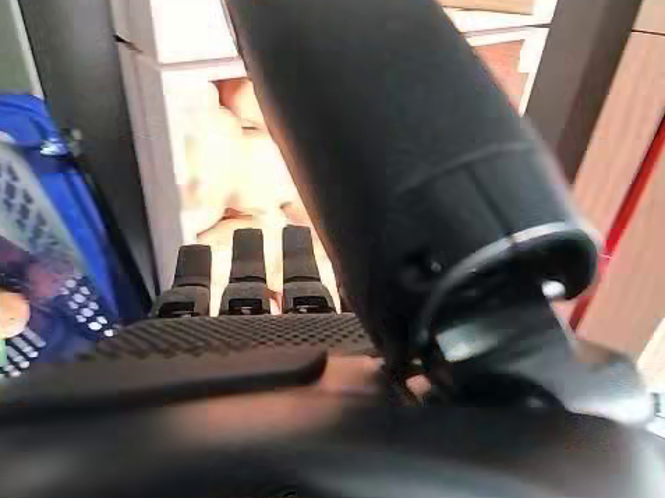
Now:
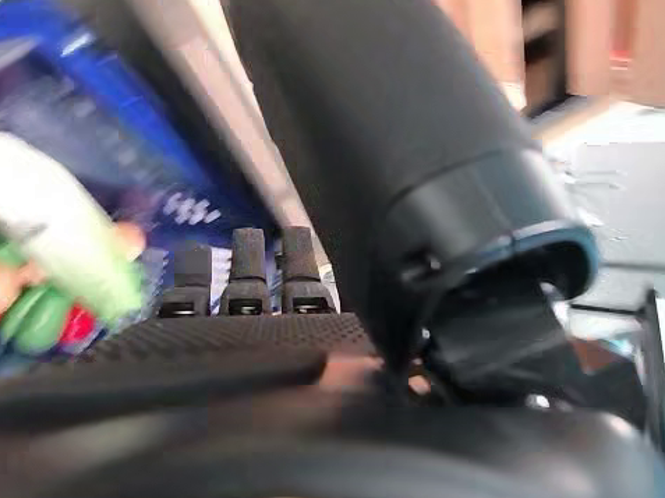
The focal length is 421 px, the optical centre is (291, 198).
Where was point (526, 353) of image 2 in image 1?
on the gripper
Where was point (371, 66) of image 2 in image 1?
moved
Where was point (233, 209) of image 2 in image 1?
hidden
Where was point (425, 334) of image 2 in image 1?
on the gripper
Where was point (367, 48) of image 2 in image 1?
moved
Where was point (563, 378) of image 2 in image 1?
on the gripper
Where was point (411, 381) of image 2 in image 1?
on the gripper
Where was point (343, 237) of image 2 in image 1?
on the gripper
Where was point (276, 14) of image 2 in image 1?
on the gripper
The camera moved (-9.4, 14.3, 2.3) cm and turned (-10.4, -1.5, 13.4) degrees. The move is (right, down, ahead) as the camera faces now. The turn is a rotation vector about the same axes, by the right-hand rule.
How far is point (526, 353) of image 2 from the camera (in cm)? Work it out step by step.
Match in image 1: it moves with the camera, so can't triangulate
Depth by eye ≈ 5.6 cm
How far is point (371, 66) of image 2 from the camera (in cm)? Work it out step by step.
Match in image 1: it moved, so can't triangulate
Depth by eye ≈ 6.3 cm
